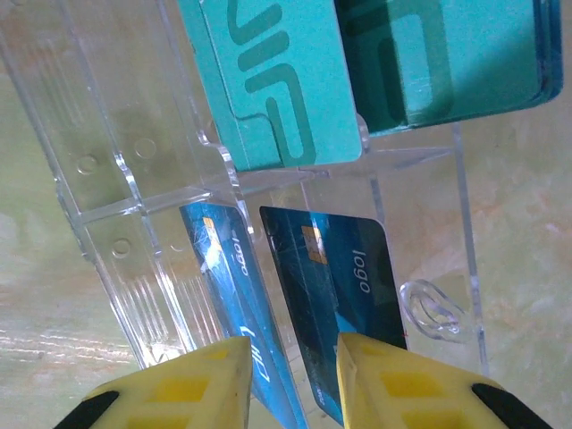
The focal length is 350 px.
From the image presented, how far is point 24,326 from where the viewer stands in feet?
0.467

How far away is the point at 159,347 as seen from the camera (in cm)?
16.2

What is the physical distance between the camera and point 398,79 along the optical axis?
7.3cm

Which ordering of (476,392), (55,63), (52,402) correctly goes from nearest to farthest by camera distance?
1. (476,392)
2. (55,63)
3. (52,402)

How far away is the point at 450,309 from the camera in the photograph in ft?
0.718

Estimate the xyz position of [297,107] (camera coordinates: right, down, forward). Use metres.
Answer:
(0.002, -0.024, 0.079)

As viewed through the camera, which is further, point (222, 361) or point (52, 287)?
point (52, 287)

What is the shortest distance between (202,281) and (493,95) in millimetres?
137

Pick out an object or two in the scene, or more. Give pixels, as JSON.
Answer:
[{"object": "clear stand", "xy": [107, 179]}]

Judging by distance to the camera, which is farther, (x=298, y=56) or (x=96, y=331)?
(x=96, y=331)

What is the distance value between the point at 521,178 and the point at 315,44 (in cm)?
20.6

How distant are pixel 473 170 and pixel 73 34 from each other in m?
0.209

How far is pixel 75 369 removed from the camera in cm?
15.2

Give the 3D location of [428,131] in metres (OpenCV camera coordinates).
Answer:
(0.077, -0.046, 0.190)

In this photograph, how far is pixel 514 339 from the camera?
0.243 meters

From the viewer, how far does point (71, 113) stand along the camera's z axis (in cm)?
13.5

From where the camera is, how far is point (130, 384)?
2.62 inches

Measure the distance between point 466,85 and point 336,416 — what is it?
10.5 cm
